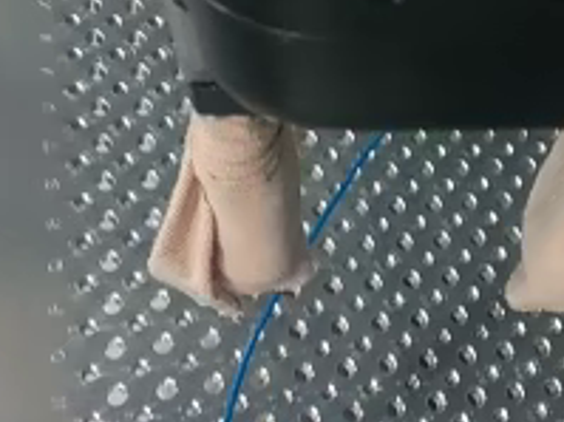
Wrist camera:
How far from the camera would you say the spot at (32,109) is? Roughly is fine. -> Roughly 42 centimetres.
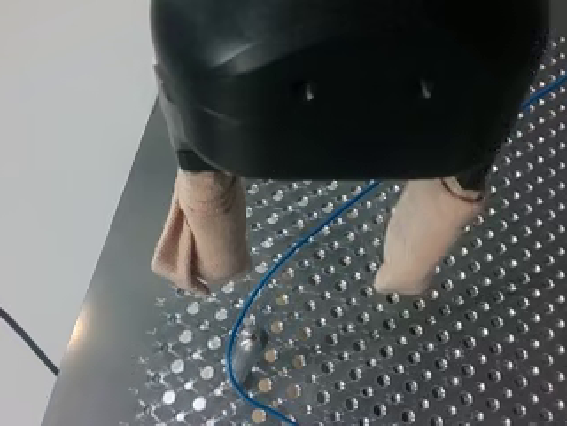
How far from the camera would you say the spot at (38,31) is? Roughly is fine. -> Roughly 45 centimetres.
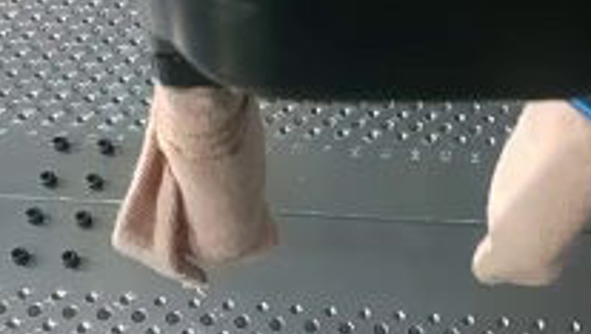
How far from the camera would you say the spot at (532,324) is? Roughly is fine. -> Roughly 49 centimetres.
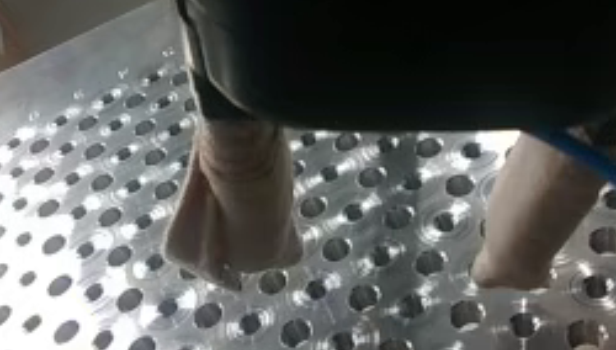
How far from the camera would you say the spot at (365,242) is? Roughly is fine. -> Roughly 21 centimetres.
